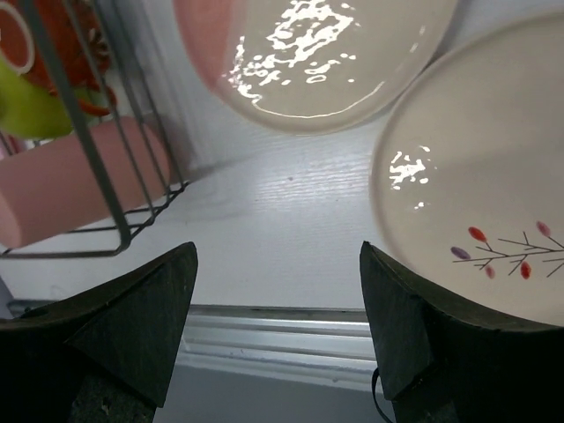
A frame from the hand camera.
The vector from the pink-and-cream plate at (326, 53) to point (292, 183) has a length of 11.0 cm.
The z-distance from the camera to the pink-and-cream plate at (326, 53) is 24.9 cm.
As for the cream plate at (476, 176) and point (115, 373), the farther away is the cream plate at (476, 176).
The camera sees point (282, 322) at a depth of 37.8 cm.
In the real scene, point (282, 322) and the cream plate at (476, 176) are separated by 24.5 cm, point to point.
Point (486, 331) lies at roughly 5.4 cm from the camera.
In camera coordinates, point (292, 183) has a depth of 30.7 cm.
